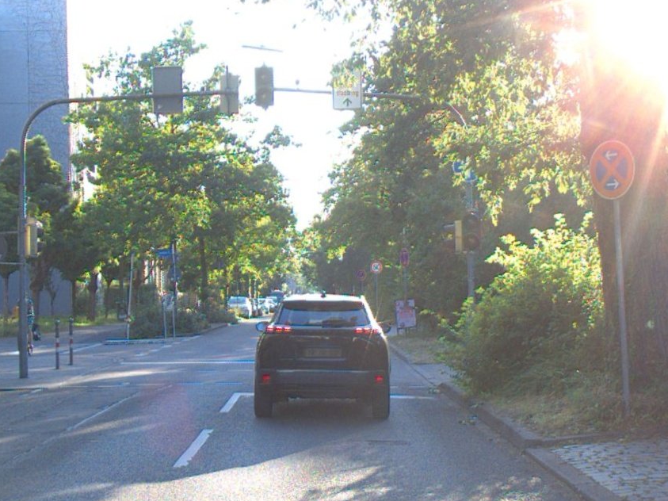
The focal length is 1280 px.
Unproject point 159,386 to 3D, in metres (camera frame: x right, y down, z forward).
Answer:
(-3.18, 2.36, 23.31)

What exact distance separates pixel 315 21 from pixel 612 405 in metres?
5.37

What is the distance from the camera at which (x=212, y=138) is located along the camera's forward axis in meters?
58.9

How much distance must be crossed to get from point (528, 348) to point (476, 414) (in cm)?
171

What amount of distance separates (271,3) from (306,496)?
20.0 ft

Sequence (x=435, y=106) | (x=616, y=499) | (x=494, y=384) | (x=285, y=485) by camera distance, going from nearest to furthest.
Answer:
(x=616, y=499)
(x=285, y=485)
(x=435, y=106)
(x=494, y=384)

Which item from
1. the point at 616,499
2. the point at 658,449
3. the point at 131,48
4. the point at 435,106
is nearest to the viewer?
the point at 616,499

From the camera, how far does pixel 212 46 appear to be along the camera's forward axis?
58190mm

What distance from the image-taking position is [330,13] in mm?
15066

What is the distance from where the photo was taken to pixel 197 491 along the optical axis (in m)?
10.3

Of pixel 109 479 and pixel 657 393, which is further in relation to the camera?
pixel 657 393

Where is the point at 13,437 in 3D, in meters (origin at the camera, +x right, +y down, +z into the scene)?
(-3.76, 2.10, 14.97)

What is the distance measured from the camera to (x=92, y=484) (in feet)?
35.1

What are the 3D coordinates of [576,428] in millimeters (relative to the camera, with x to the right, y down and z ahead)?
(2580, 1808, 13577)

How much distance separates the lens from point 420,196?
42.9 metres

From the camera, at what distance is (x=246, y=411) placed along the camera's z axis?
705 inches

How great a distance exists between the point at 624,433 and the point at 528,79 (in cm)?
407

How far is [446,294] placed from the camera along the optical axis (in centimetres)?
3673

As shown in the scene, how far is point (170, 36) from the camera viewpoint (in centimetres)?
5797

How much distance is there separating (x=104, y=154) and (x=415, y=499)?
4623cm

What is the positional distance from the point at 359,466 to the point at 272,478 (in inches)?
41.8

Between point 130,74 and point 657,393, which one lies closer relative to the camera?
point 657,393

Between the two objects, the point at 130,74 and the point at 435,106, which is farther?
the point at 130,74
